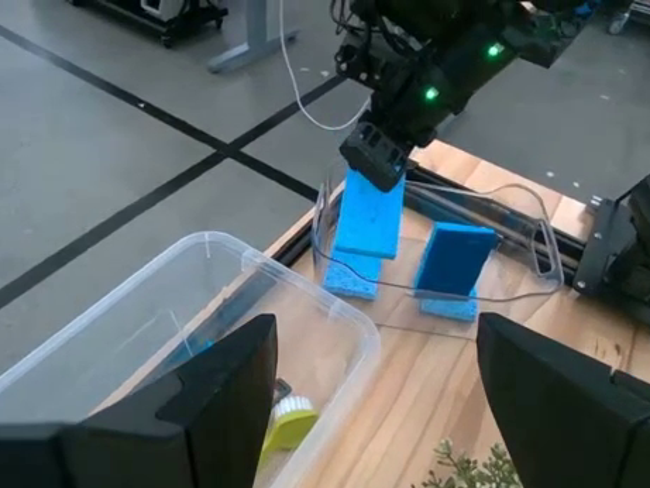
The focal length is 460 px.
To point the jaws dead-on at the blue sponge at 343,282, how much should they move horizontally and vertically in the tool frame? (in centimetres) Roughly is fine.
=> Left 1 cm / down 15 cm.
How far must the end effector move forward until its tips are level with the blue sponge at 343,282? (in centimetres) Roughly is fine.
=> ~39 cm.
